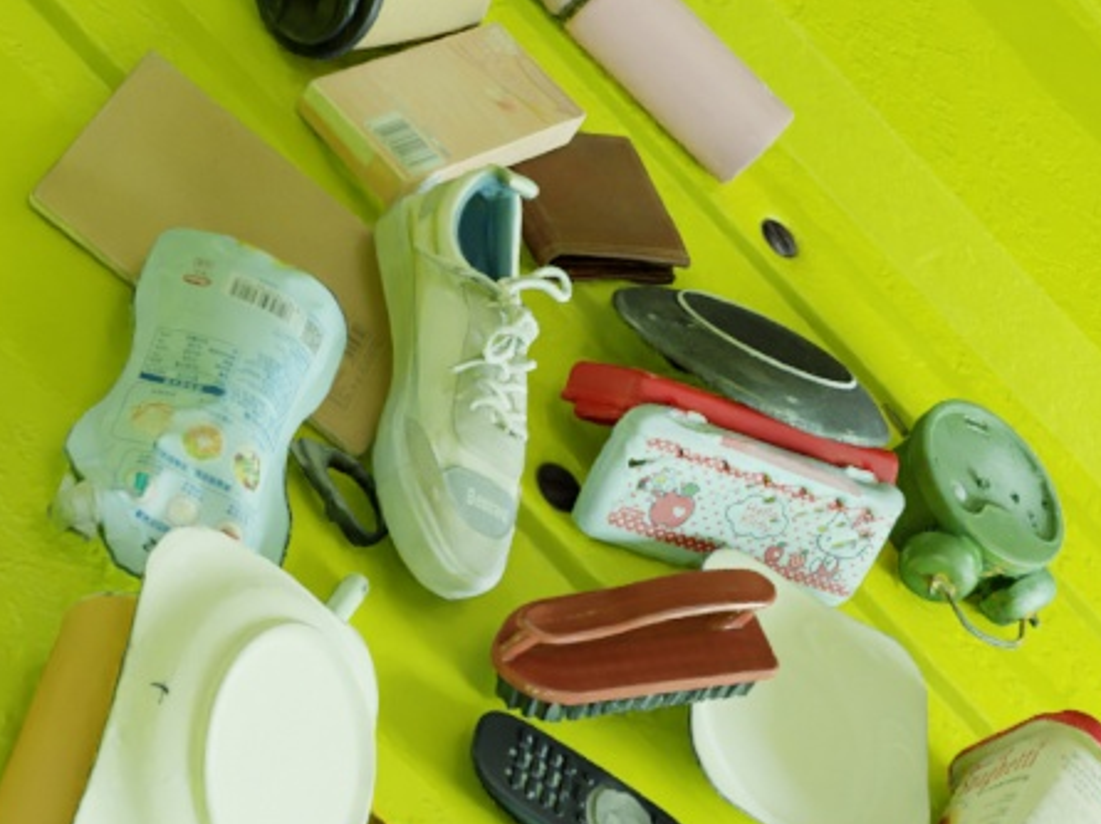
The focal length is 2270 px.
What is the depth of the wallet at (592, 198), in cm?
133.8
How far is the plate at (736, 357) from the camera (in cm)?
129.3
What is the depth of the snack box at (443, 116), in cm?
128.3
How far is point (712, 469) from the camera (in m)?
1.205
